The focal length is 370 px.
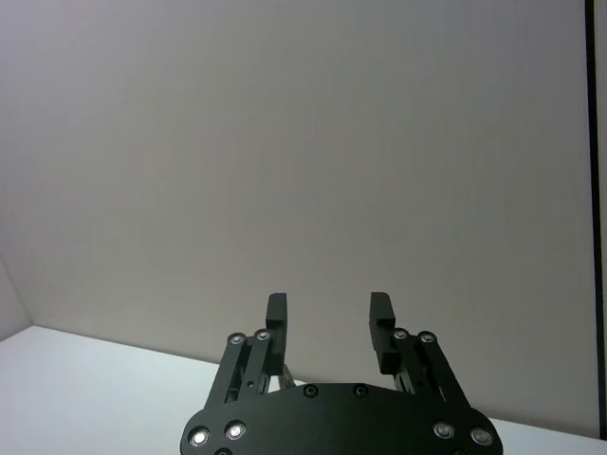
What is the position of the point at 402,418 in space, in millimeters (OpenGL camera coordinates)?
(29, -56, -108)

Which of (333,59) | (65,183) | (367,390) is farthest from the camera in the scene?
(65,183)

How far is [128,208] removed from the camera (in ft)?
1.59

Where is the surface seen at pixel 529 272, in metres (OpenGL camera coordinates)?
(0.167, -0.034, -0.275)

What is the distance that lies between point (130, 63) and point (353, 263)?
316 millimetres

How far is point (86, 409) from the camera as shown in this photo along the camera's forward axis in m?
0.46

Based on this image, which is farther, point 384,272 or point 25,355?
point 25,355

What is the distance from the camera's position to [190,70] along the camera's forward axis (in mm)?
361

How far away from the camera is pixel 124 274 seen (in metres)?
0.54

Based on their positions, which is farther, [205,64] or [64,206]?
[64,206]

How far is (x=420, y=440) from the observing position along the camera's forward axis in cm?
10.0

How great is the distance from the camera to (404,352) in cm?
14.6

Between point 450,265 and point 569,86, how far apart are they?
147 mm

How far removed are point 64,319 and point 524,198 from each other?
771 mm

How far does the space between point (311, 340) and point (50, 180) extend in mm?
457

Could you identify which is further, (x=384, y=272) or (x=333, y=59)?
(x=384, y=272)

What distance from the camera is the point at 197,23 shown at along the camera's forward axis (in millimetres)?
339

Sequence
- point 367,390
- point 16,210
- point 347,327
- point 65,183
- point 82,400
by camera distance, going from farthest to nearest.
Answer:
point 16,210 → point 65,183 → point 82,400 → point 347,327 → point 367,390

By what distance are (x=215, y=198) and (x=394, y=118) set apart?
209 millimetres

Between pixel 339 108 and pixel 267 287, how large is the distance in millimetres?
207

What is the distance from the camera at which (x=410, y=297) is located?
330mm

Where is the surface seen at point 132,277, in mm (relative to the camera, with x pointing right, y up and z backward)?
(-249, -72, -535)

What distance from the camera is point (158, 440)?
1.263ft
